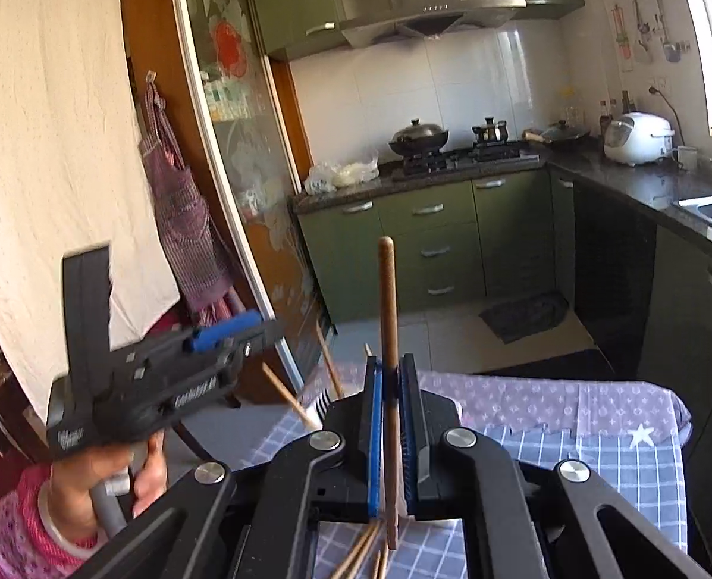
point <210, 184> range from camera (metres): 1.20
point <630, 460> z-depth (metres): 0.31
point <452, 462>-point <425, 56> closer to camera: point <452, 462>
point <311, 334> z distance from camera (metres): 1.83
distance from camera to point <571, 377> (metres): 1.31
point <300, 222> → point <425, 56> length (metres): 1.24
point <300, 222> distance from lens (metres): 1.82
